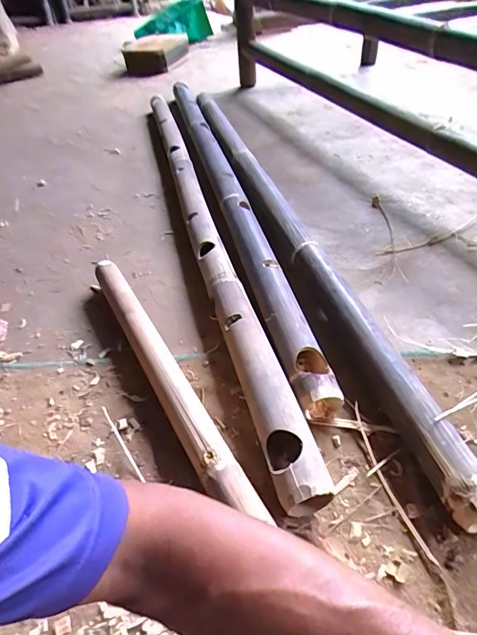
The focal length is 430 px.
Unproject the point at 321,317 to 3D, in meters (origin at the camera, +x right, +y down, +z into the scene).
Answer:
(0.160, 0.001, 0.829)

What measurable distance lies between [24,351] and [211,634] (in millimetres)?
677

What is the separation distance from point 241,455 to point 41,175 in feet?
3.665

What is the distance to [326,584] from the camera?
9.93 inches

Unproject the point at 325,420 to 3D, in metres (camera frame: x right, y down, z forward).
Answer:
(0.129, 0.154, 0.638)

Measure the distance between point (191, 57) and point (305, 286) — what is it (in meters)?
1.611

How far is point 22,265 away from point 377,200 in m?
0.857

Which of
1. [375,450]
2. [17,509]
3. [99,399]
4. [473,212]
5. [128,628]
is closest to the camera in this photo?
[17,509]

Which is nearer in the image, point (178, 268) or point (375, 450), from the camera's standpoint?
point (375, 450)

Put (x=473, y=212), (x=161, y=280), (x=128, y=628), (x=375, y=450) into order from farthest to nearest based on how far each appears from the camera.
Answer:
(x=473, y=212) > (x=161, y=280) > (x=375, y=450) > (x=128, y=628)

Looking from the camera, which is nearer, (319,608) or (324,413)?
(319,608)

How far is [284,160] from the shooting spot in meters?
1.257

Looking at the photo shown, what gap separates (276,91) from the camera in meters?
1.695

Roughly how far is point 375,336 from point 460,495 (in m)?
0.247

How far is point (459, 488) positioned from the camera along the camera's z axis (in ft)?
1.652

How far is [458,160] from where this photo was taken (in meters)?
0.949

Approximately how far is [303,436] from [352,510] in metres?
0.110

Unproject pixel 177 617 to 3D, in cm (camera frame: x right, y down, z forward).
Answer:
(-3.5, 17.4, 24.9)

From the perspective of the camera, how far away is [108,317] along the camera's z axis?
32.78 inches

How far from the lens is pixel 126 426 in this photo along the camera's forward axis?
2.180 ft

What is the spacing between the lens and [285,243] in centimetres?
91.4

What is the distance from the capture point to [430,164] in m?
1.215
